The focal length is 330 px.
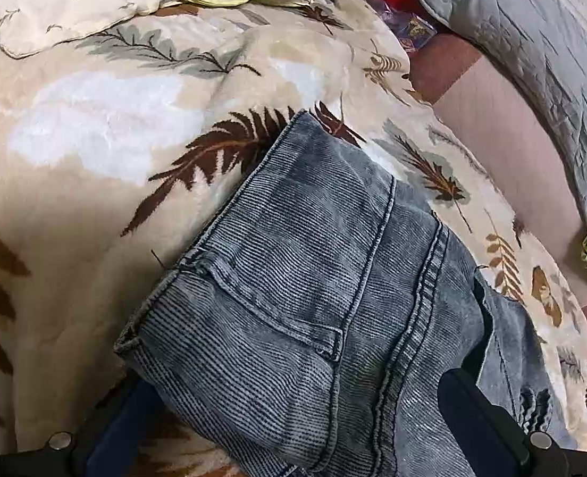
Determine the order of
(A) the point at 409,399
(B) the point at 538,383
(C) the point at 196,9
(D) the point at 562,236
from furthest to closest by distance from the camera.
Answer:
1. (D) the point at 562,236
2. (C) the point at 196,9
3. (B) the point at 538,383
4. (A) the point at 409,399

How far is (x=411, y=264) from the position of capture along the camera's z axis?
0.493 feet

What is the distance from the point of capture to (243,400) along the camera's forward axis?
80 millimetres

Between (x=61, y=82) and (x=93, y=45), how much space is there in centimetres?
5.4

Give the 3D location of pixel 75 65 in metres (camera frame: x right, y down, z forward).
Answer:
(-0.131, -0.110, 0.145)

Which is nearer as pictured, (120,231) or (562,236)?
(120,231)

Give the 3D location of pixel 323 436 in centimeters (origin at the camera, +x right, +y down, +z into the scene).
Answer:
(0.9, 6.1, 8.7)

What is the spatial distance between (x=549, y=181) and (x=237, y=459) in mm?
710

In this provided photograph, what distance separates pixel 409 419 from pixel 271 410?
6.5 cm

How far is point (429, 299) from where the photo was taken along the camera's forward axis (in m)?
0.143

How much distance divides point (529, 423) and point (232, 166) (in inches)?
12.23

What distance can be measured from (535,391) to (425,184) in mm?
232

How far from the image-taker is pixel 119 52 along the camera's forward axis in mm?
170

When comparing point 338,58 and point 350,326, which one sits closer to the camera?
point 350,326

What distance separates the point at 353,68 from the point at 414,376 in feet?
1.144

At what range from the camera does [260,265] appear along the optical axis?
0.120m

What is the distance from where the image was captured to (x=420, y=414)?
11.4cm

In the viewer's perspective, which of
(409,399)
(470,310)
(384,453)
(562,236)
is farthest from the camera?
(562,236)

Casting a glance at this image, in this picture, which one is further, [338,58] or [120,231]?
[338,58]

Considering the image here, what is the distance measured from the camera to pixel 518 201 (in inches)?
21.69

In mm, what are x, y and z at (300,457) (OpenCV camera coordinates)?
(2, 65, 82)

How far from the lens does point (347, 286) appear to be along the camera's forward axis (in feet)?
0.430

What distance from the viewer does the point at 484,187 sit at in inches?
17.14
